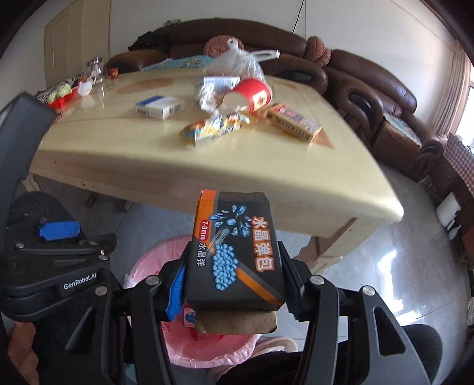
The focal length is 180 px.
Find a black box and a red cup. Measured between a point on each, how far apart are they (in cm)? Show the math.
Black box: pixel (234, 264), depth ≈ 9.0 cm
Red cup: pixel (252, 94), depth ≈ 26.4 cm
Difference across the image ≈ 21.0 cm
Depth difference = 26.4 - 9.0 = 17.4 cm
Total distance = sqrt(difference across the image^2 + depth difference^2) = sqrt(21.0^2 + 17.4^2) = 27.3 cm
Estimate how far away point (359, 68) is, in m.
1.142
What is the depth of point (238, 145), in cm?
23.5
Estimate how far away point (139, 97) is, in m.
0.363
